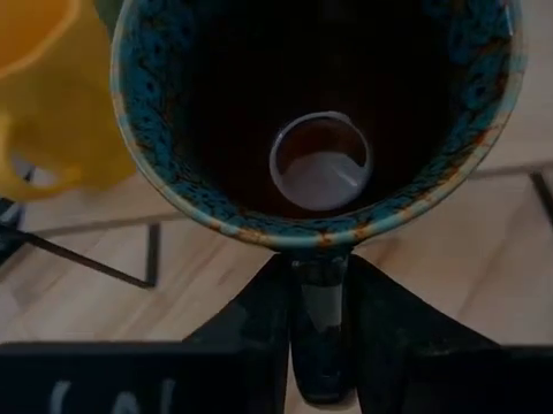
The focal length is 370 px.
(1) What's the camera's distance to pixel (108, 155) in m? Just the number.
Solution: 0.215
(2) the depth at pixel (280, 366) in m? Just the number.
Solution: 0.068
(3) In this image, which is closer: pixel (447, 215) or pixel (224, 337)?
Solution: pixel (224, 337)
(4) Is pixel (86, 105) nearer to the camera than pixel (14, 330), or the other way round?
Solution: pixel (86, 105)
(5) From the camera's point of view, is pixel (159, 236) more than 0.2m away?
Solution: Yes.
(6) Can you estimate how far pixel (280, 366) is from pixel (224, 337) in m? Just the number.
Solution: 0.014
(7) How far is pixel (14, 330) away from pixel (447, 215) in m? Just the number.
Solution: 0.427
